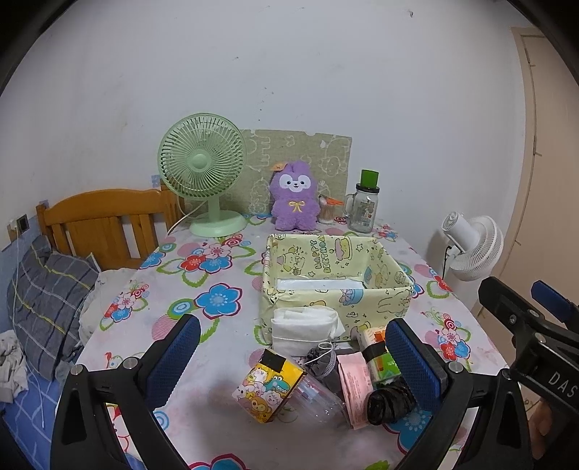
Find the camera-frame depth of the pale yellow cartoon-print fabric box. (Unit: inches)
15.1 inches

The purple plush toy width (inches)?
4.9 inches

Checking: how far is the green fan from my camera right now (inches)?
16.7 inches

